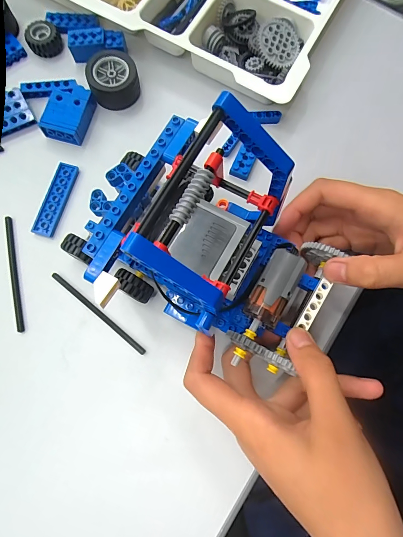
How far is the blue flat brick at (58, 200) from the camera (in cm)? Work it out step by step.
Endpoints: (70, 164), (40, 236)
True size ≈ 6.3 cm
Size in the image = √((70 - 40)² + (236 - 164)²) = 78 px
Focal length ≈ 320 px
Distance from the camera = focal length · true size / size in the image = 320 · 6.3 / 78 = 25.8 cm
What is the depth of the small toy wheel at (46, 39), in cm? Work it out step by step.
Endpoints: (24, 39), (62, 39)
True size ≈ 3.4 cm
Size in the image = 62 - 24 = 38 px
Distance from the camera = focal length · true size / size in the image = 320 · 3.4 / 38 = 28.6 cm
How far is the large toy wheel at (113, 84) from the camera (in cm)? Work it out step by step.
Endpoints: (113, 50), (113, 110)
True size ≈ 5.3 cm
Size in the image = 110 - 50 = 60 px
Distance from the camera = focal length · true size / size in the image = 320 · 5.3 / 60 = 28.3 cm
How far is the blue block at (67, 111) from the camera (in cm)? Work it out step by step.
Endpoints: (79, 85), (56, 140)
True size ≈ 5.1 cm
Size in the image = √((79 - 56)² + (140 - 85)²) = 60 px
Distance from the camera = focal length · true size / size in the image = 320 · 5.1 / 60 = 27.2 cm
